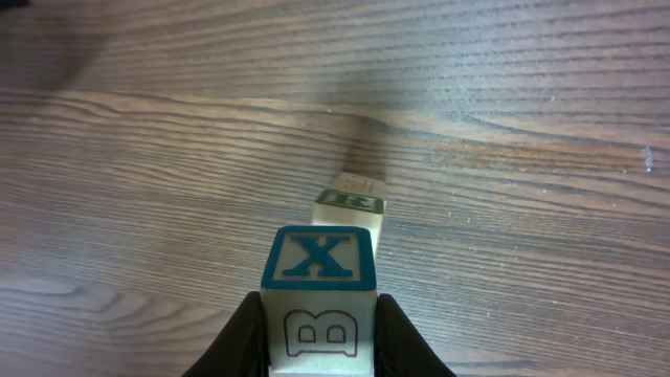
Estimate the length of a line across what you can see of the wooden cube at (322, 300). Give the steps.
Actual span: about 2.8 cm
Edges: (262, 300), (376, 300)
Apparent span = 376 - 262 = 114 px
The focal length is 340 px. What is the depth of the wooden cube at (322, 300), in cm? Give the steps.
Distance = focal length * actual span / apparent span = 340 * 2.8 / 114 = 8.4 cm
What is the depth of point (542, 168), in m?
0.209
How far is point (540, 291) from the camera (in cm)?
22.4
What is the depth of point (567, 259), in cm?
21.7
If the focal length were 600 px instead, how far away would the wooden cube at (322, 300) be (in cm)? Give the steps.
Distance = focal length * actual span / apparent span = 600 * 2.8 / 114 = 14.7 cm
